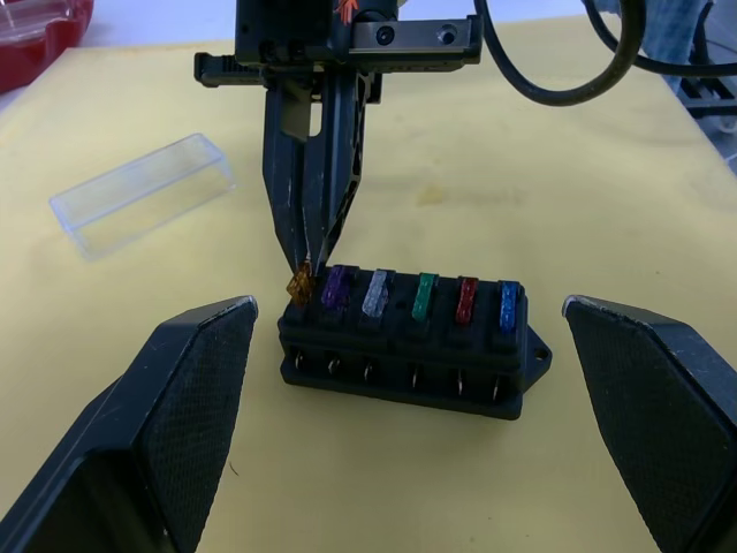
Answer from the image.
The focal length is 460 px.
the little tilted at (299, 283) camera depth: 0.171 metres
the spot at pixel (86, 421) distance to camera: 0.060 metres
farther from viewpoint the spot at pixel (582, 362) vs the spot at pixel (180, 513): the spot at pixel (582, 362)
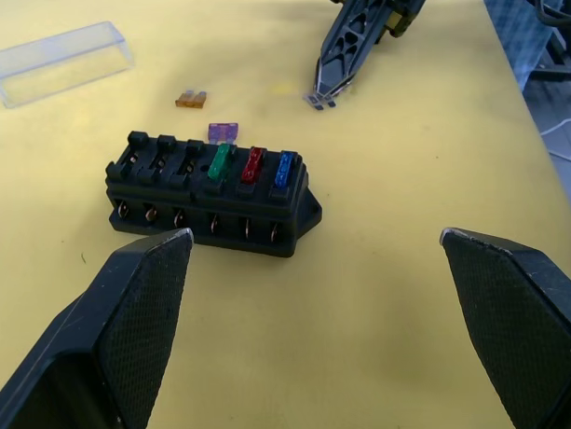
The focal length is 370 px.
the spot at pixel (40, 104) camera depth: 0.257 metres
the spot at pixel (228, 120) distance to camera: 0.239 metres
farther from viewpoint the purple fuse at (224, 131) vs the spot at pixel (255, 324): the purple fuse at (224, 131)
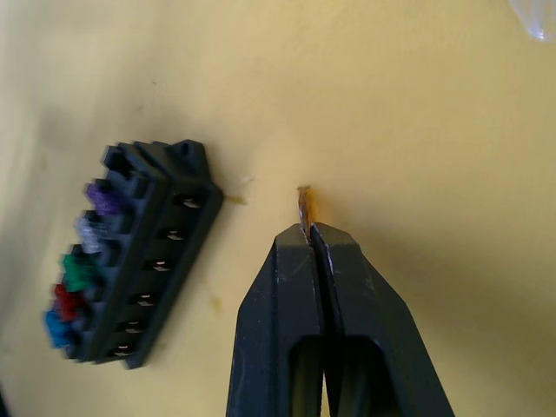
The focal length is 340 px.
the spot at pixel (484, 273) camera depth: 0.080 metres
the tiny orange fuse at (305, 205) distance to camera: 0.108 metres
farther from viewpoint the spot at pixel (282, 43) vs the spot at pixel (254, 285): the spot at pixel (282, 43)
